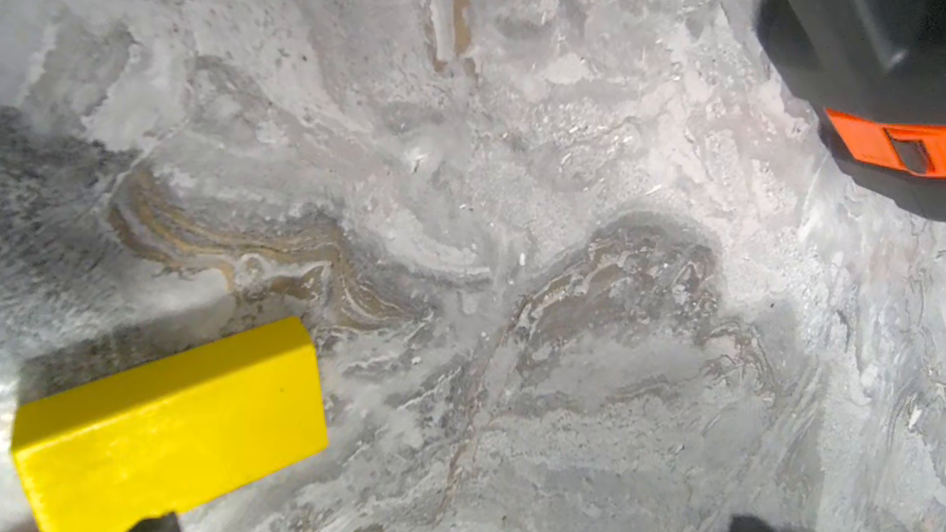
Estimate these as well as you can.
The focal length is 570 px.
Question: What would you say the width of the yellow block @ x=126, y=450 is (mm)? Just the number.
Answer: 33

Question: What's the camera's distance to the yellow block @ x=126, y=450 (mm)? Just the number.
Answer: 118

